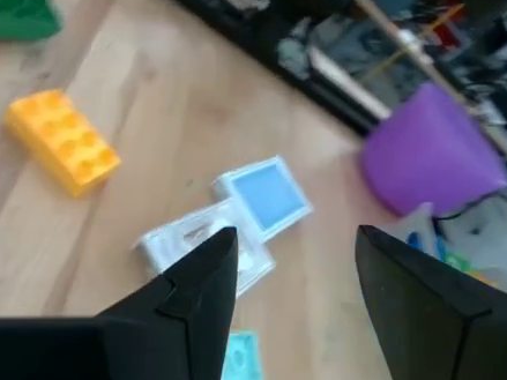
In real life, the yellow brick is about 0.064 metres long.
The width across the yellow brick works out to 0.036 metres.
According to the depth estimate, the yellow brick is 0.220 metres from the camera.
